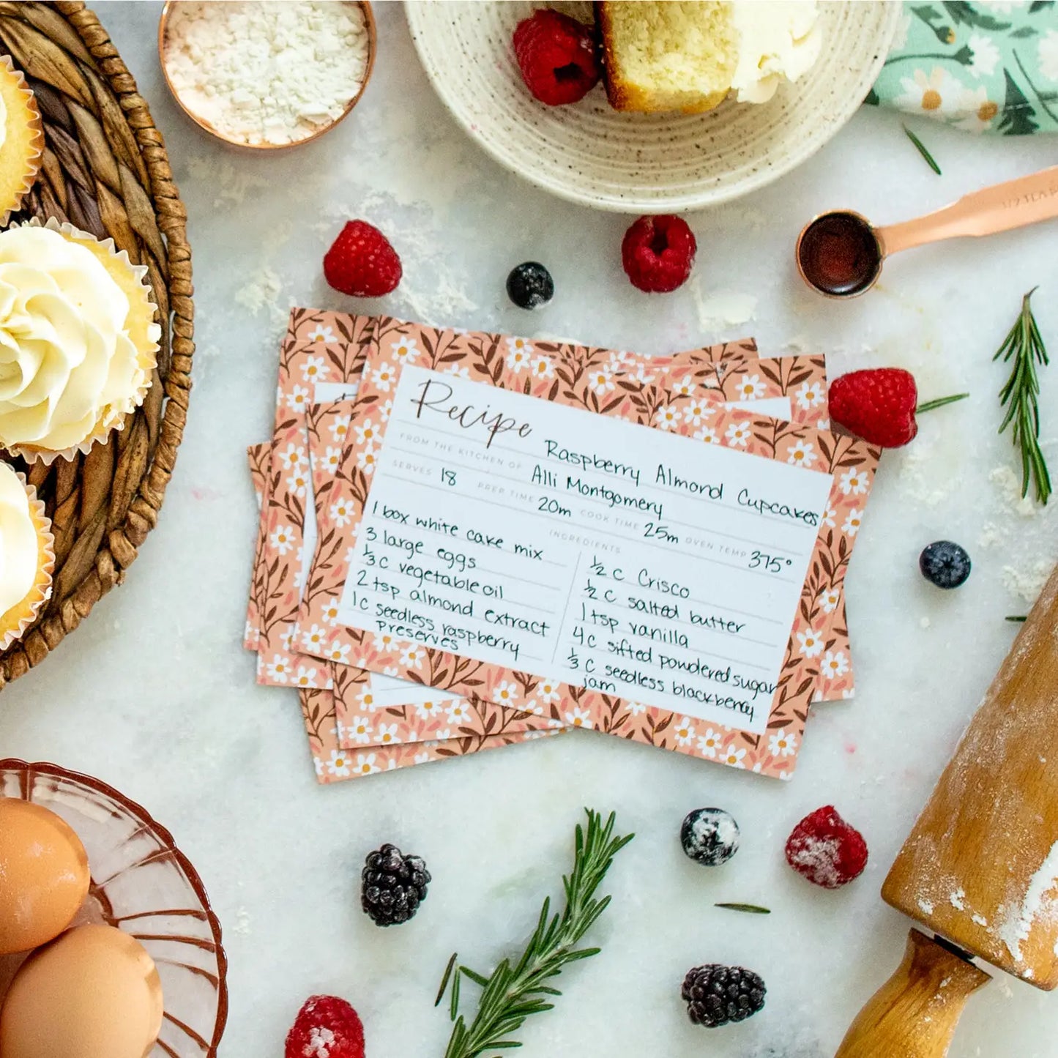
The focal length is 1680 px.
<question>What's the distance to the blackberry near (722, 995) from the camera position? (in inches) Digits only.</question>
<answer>19.5</answer>
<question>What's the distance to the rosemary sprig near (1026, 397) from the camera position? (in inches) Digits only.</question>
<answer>20.2</answer>
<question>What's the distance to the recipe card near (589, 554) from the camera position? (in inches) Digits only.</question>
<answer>20.0</answer>
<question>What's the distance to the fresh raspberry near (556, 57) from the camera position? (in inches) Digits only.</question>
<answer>18.9</answer>
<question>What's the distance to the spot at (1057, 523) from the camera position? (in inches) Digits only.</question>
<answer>20.3</answer>
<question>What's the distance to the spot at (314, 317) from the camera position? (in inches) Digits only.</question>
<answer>19.9</answer>
